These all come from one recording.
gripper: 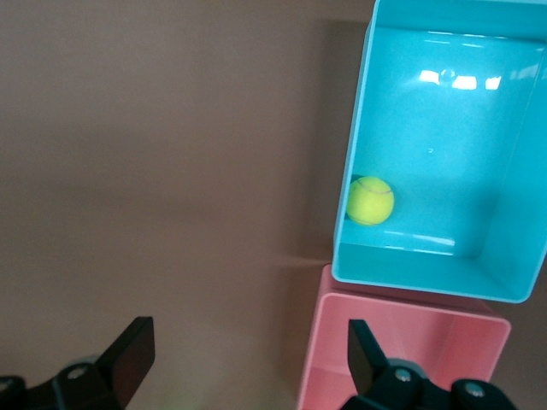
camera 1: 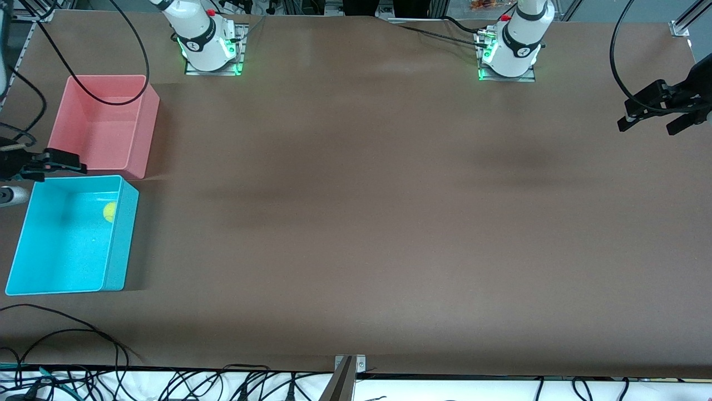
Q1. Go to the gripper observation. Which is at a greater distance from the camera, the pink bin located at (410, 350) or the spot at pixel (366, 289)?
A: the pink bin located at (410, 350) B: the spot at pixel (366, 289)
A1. A

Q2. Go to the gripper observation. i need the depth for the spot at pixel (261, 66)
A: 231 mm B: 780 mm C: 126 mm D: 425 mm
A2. D

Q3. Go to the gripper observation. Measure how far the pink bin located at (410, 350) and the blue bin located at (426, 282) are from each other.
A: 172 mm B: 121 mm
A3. A

